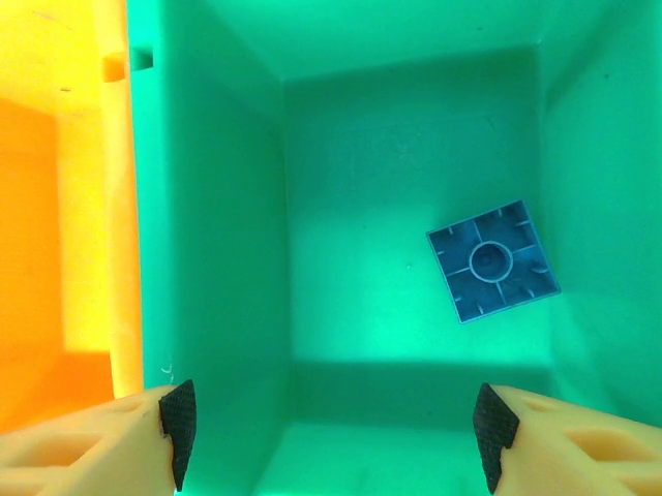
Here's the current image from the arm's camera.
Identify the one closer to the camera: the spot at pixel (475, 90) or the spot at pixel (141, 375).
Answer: The spot at pixel (141, 375).
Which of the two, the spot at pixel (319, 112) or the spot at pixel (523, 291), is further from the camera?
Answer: The spot at pixel (319, 112).
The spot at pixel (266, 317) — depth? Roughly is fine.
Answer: 6 inches.
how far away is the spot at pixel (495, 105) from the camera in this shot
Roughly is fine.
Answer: 6 inches.
